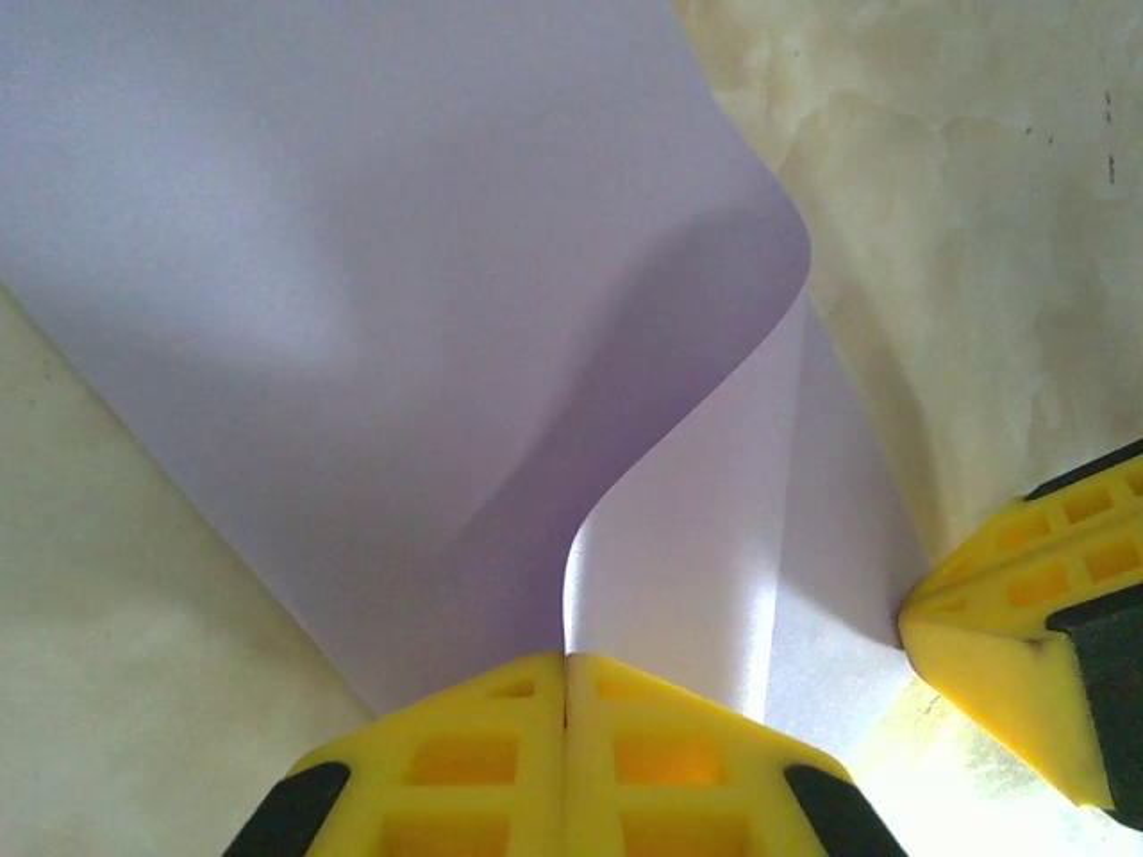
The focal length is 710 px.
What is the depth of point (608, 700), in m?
0.077
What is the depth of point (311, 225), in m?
0.089
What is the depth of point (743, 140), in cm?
11.8
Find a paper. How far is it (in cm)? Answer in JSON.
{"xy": [399, 272], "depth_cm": 9.4}
